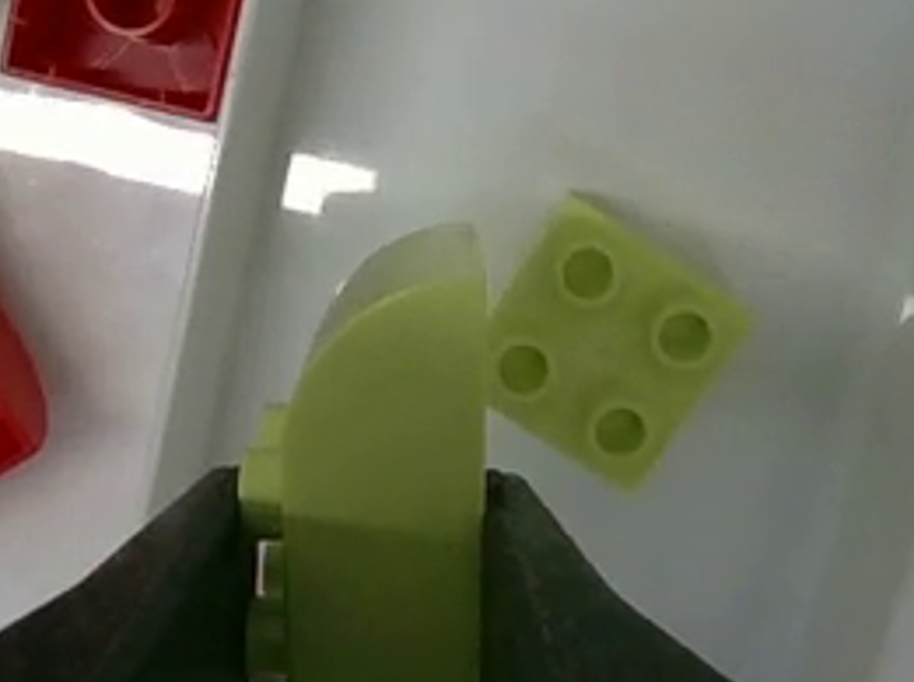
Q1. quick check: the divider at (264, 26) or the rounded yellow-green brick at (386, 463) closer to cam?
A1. The rounded yellow-green brick.

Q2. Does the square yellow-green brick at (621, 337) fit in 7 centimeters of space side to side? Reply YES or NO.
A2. YES.

